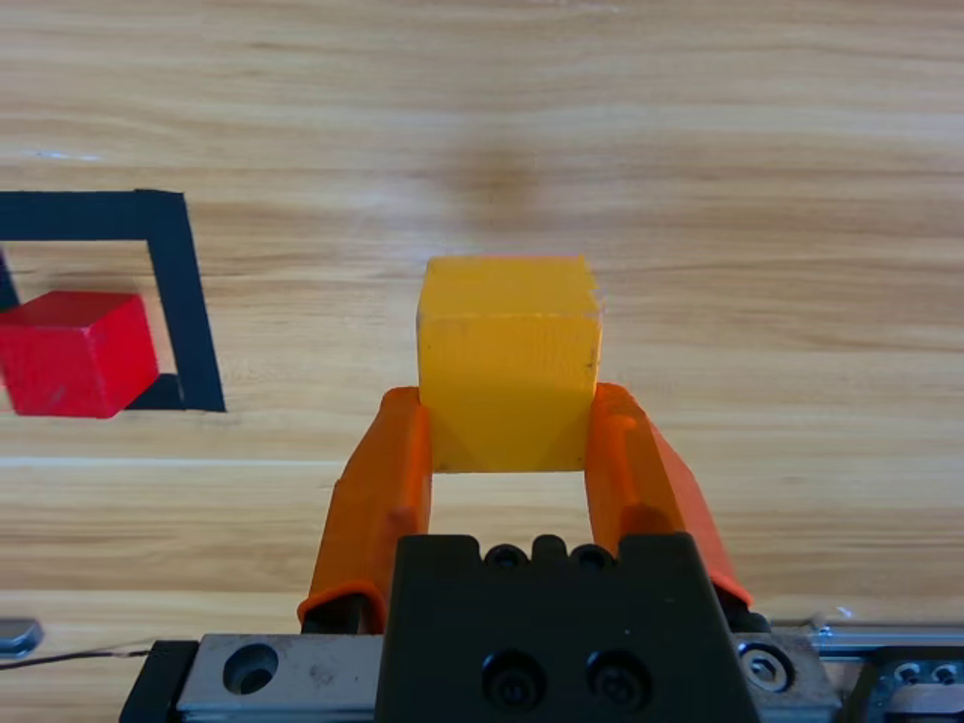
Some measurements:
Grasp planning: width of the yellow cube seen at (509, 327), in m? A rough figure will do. 0.04 m wide.
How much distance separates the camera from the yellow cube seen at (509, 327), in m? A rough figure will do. It's about 0.13 m away.
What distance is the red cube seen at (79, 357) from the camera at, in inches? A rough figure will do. Somewhere near 9 in.
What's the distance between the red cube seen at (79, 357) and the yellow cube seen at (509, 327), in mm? 186 mm or so.
